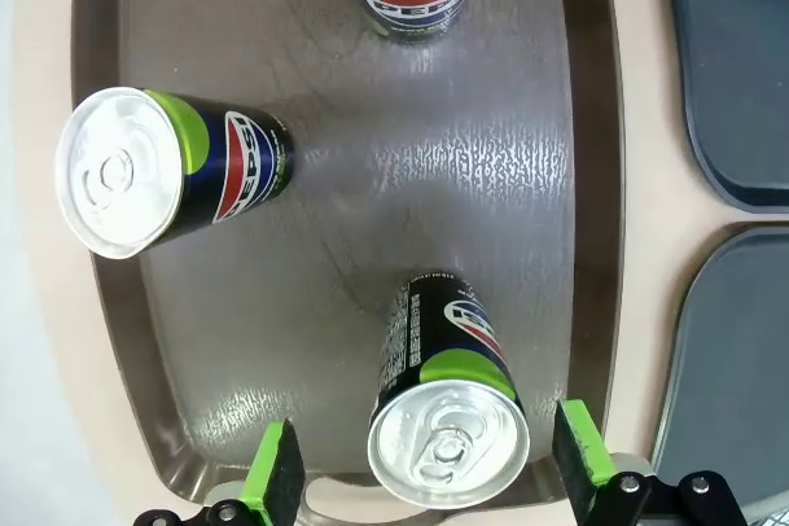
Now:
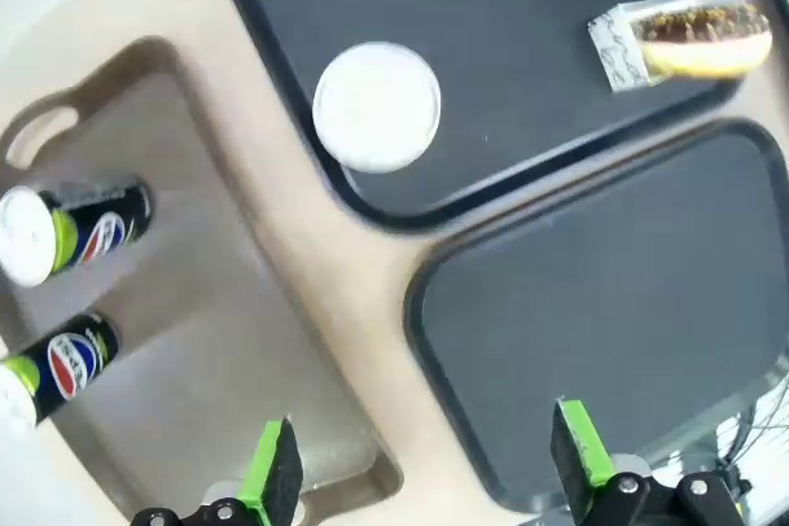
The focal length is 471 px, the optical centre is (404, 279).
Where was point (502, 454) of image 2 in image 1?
[666, 473]
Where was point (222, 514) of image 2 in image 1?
on the gripper
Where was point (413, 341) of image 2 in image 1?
[671, 320]
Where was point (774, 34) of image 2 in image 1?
out of view
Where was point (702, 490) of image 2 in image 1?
on the gripper
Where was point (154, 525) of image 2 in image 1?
on the gripper
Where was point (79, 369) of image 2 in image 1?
[253, 180]
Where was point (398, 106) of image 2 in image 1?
out of view
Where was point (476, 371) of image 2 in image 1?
[699, 375]
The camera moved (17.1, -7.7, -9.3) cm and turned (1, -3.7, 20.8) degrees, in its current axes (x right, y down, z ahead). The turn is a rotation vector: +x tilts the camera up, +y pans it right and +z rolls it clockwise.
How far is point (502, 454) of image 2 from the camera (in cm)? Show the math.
In image 1: (666, 473)
Lens distortion: too large to triangulate
Estimated depth ≈ 36.8 cm
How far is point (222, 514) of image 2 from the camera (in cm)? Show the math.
In image 1: it moves with the camera, so can't triangulate
Estimated depth ≈ 10.2 cm
